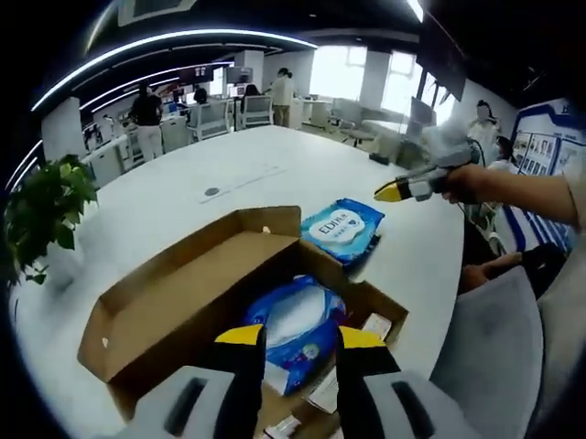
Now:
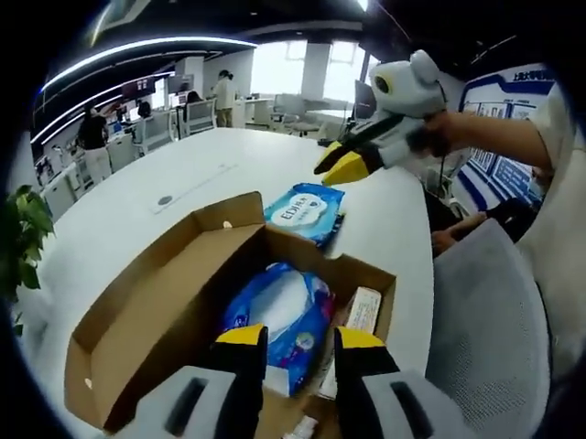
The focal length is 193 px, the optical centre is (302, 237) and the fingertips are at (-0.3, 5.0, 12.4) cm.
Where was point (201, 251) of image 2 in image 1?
[238, 250]
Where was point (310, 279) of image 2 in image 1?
[330, 296]
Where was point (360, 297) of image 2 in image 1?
[371, 322]
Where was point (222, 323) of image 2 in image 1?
[242, 320]
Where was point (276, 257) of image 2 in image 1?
[305, 269]
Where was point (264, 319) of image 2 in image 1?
[279, 324]
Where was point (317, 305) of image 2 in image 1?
[330, 321]
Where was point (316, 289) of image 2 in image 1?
[333, 306]
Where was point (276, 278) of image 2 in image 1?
[298, 290]
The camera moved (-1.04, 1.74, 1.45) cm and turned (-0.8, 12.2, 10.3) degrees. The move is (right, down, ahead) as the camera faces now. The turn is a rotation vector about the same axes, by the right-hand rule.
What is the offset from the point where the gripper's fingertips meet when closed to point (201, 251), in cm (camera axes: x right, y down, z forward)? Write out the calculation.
Same point in image 1: (238, 250)
Lens distortion: small
Without the rotation = (238, 250) rotated by (0.8, -12.2, -10.3) degrees = (192, 265)
Parallax in y = 265 − 251 = 14 px
Pixels from centre = 265 − 237 = 28 px
Depth = (focal length × move down − pixels from centre × move ahead) / parallax = (193 × 1.74 − 28 × 1.45) / 14 = (335.82 − 40.6) / 14 = 295.22 / 14 = 21.1 cm
Right of the camera ≈ -12.1 cm
Down from the camera ≈ 1.6 cm
From the fingertips = (right, down, depth) − fingertips = (-12.1, 1.6, 21.1) − (-0.3, 5.0, 12.4) = (-11.8, -3.4, 8.7) cm
Is that point where the fingertips would close? no
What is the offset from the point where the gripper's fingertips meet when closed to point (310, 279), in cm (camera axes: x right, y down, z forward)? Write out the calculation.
Same point in image 1: (330, 296)
Lens distortion: too large to triangulate
Depth by eye ≈ 19.5 cm
Right of the camera = (x − centre x) × depth / focal length = (310 − 302) × 19.5 / 193 = 0.8 cm
Down from the camera = (y − centre y) × depth / focal length = (279 − 237) × 19.5 / 193 = 4.2 cm
From the fingertips = (right, down, depth) − fingertips = (0.8, 4.2, 19.5) − (-0.3, 5.0, 12.4) = (1.1, -0.8, 7.1) cm
Is that point where the fingertips would close? no
